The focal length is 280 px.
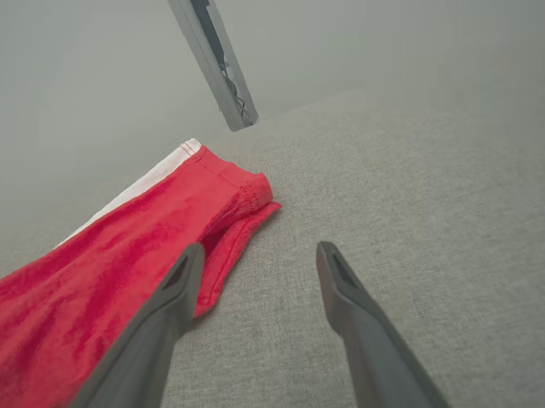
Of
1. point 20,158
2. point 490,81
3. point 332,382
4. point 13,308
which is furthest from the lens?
point 20,158

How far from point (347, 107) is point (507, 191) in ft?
0.542

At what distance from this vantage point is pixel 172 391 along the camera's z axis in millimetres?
131

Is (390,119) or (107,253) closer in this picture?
(107,253)

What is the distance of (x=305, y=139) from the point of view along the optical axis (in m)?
0.262

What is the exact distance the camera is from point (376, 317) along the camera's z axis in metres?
0.071

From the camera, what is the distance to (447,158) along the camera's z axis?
0.599ft

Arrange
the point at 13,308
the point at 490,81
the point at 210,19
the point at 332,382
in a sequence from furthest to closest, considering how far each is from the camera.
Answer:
1. the point at 210,19
2. the point at 490,81
3. the point at 13,308
4. the point at 332,382

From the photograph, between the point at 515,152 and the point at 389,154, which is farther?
the point at 389,154

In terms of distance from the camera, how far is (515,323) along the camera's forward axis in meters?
0.109

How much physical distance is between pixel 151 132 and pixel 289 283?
594 mm

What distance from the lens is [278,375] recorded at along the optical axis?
0.122 m

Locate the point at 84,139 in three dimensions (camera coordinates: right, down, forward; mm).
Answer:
(-428, -148, 622)

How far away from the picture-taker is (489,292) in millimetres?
120

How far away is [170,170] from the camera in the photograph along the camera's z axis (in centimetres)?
26.2

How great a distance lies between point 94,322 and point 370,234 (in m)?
0.170

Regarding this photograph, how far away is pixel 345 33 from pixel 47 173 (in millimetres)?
743

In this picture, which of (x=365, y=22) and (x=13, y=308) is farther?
(x=365, y=22)

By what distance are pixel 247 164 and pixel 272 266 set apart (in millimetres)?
127

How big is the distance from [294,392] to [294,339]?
0.023 m

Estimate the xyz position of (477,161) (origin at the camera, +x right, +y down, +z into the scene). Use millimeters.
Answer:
(121, -25, 172)

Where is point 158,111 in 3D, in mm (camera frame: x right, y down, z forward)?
(-246, -199, 606)

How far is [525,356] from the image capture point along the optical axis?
10.1 cm
